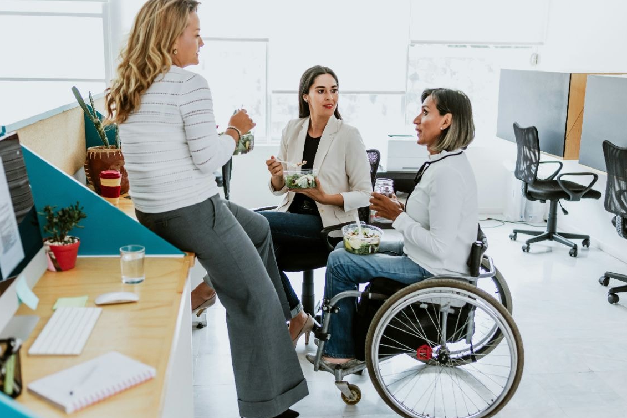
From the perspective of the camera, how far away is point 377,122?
5.97 m

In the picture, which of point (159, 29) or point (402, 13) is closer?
point (159, 29)

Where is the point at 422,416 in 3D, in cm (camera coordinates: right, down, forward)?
(40, 76, 246)

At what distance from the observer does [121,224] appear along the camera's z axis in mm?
2015

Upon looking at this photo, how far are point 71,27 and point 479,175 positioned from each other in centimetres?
369

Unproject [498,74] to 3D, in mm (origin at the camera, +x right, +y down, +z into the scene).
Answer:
(1655, -1210, 6009)

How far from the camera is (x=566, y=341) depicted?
3.34m

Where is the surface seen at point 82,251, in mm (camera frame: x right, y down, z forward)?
(-700, 130, 2031)

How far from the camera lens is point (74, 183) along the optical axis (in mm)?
1978

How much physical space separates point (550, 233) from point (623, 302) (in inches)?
45.6

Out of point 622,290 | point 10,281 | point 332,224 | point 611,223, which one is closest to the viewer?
point 10,281

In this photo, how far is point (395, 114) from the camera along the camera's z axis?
596cm

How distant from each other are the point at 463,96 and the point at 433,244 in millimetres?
586

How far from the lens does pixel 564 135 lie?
4874 millimetres

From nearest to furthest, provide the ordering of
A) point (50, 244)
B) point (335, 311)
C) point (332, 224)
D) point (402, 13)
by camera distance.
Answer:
point (50, 244), point (335, 311), point (332, 224), point (402, 13)

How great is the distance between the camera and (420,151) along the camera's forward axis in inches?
215

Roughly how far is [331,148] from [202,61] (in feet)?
9.79

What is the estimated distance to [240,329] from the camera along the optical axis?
235 cm

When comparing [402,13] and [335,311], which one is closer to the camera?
[335,311]

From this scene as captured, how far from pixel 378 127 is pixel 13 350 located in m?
5.04

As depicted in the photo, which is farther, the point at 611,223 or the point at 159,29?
the point at 611,223

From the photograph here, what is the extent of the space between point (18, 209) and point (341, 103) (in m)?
4.41

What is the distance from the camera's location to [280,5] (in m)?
5.58
